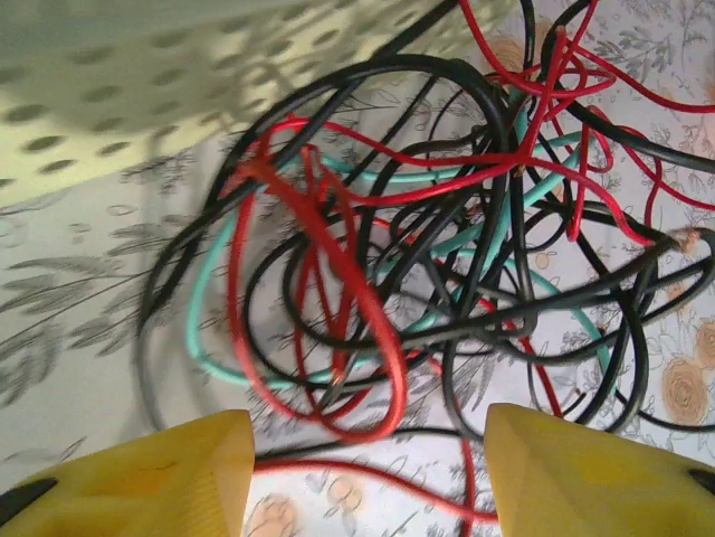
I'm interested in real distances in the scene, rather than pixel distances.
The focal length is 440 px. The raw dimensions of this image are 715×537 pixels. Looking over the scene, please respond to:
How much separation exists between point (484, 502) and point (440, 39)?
18.4 centimetres

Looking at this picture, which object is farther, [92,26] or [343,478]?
[343,478]

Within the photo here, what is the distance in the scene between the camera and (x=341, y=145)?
0.586 ft

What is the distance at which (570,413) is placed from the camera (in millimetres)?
204

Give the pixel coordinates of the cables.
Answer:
(447,256)

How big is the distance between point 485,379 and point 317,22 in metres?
0.15

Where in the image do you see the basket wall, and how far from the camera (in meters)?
(102,112), 0.100 meters

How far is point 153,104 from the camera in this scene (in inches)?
4.24

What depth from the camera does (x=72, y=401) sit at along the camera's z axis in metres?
0.13

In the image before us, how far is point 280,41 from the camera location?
0.11 m

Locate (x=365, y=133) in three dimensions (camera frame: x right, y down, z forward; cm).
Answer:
(0.2, -5.7, 18.4)

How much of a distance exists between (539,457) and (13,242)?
0.488 ft

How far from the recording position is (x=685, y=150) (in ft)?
0.93

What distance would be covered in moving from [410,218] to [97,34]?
123 mm

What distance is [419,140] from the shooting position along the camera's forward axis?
19.5 cm

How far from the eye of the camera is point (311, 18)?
103mm

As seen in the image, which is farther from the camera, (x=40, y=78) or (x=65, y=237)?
(x=65, y=237)

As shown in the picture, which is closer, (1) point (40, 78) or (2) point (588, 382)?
(1) point (40, 78)

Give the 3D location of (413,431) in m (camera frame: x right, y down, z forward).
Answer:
(0.020, 0.063, 0.169)
